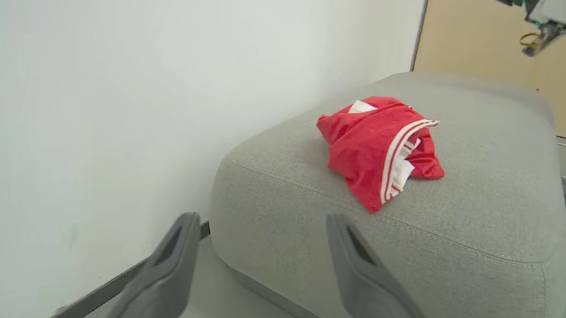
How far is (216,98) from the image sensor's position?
2.722 ft

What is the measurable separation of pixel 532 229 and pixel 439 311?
16.1cm

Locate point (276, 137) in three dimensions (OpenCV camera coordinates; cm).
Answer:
(-1.4, -4.3, 65.8)

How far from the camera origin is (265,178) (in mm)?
560

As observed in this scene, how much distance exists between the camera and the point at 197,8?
717 mm

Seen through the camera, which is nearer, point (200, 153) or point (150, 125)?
point (150, 125)

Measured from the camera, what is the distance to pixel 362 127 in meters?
0.47

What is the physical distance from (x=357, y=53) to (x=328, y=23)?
275 millimetres

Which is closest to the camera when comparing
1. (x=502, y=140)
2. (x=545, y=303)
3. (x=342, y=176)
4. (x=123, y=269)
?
(x=545, y=303)

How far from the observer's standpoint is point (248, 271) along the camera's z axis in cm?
62.7

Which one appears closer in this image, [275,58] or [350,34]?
[275,58]

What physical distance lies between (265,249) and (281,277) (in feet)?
0.19

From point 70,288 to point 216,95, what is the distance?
1.825 ft

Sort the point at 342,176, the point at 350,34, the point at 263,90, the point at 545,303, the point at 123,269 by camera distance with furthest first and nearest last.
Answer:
the point at 350,34, the point at 263,90, the point at 123,269, the point at 342,176, the point at 545,303

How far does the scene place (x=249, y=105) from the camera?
0.94 meters

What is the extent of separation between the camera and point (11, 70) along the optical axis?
1.573 ft

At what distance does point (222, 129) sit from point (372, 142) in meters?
0.52

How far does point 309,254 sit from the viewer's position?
1.681ft

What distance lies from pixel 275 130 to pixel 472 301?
18.27 inches

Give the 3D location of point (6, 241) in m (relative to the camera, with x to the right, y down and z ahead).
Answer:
(-0.486, 0.142, 0.514)

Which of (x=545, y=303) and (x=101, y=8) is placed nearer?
(x=545, y=303)

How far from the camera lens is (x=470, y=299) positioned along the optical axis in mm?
388

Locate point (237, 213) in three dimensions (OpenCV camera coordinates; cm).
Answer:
(-8.6, 10.3, 59.5)
